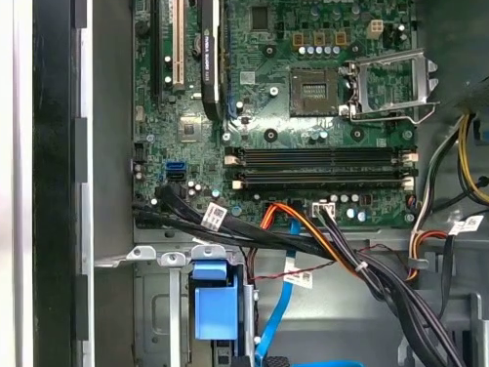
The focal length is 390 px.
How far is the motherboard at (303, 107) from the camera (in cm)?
32.7
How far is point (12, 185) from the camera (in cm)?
36.1
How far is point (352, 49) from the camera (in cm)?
33.5
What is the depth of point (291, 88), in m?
0.335
